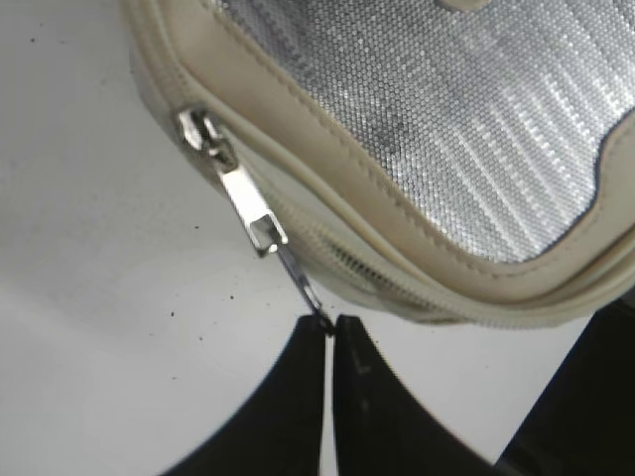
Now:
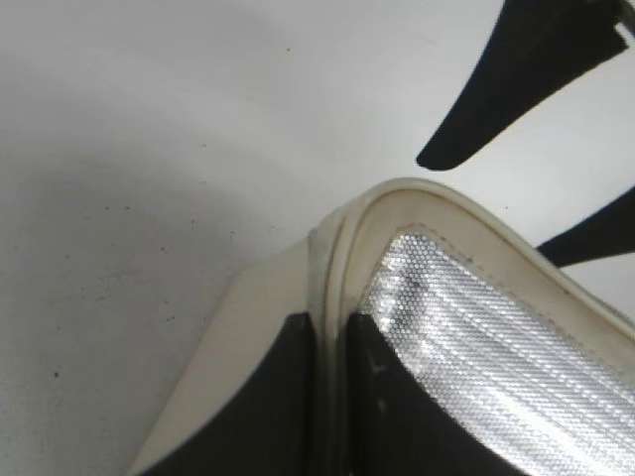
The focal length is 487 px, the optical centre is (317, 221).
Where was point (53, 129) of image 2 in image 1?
out of view
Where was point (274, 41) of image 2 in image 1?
out of view
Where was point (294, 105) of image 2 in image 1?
out of view
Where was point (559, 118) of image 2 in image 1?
out of view
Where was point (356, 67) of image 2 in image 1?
out of view
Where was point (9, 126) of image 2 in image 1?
out of view
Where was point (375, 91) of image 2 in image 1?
out of view
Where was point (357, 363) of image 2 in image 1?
on the gripper
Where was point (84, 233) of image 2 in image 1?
out of view
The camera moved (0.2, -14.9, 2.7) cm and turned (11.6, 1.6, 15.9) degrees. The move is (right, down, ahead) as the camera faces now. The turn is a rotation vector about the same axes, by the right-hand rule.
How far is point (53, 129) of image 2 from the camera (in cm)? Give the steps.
Match in image 1: out of view, so can't triangulate
Estimated depth ≈ 21.5 cm
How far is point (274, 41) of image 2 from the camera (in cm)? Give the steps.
Match in image 1: out of view, so can't triangulate
Estimated depth ≈ 25.4 cm
